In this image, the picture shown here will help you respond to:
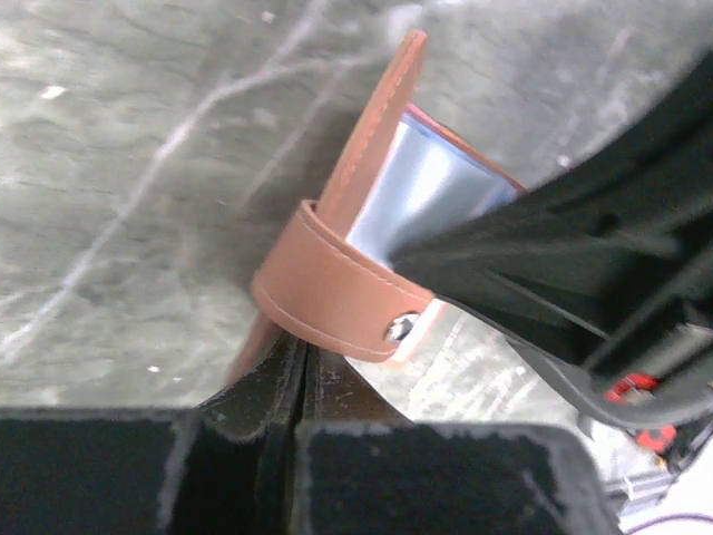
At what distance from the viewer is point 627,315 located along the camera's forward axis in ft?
0.51

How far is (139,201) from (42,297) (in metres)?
0.04

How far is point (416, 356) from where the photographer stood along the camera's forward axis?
25.3 centimetres

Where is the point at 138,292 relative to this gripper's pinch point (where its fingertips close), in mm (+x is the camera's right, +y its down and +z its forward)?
(-59, -10, 8)

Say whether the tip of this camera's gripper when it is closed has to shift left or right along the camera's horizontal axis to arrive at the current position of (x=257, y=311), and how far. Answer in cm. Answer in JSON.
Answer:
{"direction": "left", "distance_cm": 2.5}

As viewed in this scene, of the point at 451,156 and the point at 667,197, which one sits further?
the point at 451,156

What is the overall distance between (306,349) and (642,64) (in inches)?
8.91

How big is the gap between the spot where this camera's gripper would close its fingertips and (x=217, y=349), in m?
0.06

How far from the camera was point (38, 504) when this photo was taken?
2.9 cm

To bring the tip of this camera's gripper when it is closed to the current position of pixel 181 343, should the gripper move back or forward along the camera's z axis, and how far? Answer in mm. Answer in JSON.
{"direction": "forward", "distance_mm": 26}

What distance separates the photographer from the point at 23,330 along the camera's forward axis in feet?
0.47

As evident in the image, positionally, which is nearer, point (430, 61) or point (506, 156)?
point (430, 61)

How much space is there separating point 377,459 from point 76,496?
0.064 feet

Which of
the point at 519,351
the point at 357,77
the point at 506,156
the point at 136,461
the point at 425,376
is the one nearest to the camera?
the point at 136,461

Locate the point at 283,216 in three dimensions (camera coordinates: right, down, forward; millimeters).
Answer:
(-26, -18, 172)

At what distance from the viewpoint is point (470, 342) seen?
0.27m

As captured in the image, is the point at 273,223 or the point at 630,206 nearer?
the point at 630,206

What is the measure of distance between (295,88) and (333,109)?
0.63 inches

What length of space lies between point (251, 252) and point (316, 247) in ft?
0.17

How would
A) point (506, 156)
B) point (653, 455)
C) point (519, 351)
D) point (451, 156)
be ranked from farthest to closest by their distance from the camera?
point (653, 455)
point (519, 351)
point (506, 156)
point (451, 156)

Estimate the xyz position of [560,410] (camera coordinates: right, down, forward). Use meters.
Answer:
(0.161, 0.113, 0.385)

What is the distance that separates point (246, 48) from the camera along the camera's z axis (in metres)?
0.14

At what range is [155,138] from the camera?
0.14 meters

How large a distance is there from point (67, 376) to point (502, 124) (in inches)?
7.66

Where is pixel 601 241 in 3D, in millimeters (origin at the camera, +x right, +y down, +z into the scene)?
(70, -7, 141)

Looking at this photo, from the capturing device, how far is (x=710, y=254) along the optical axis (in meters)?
0.13

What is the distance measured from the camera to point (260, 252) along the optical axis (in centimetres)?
17.4
